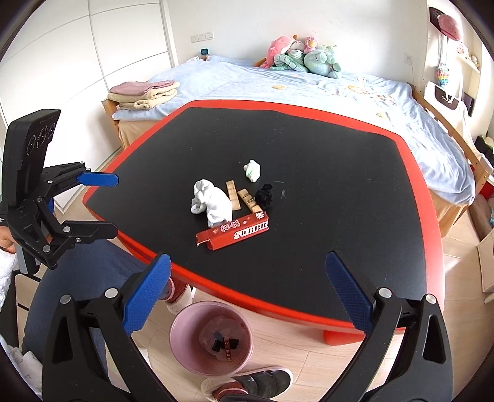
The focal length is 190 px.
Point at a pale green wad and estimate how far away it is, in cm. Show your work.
Location: (253, 171)
Edges: (246, 163), (259, 178)
Apparent span = √((259 − 246)² + (178 − 163)²) = 20 px
True span ≈ 3.0 cm
Distance = focal length × true span ÷ apparent span = 190 × 3.0 ÷ 20 = 28.5 cm
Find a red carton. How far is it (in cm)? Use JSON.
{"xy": [236, 231], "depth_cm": 23.3}
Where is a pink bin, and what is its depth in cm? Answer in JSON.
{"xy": [211, 337], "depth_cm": 50.2}
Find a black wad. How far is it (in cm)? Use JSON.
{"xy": [264, 195], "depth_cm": 25.7}
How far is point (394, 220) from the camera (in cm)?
23.0
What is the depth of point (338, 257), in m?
0.094
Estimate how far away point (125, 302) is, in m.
0.060
